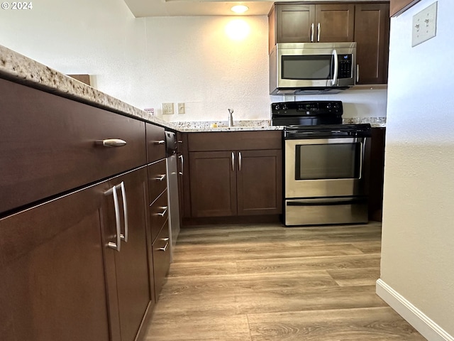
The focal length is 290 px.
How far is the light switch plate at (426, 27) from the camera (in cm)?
106.8
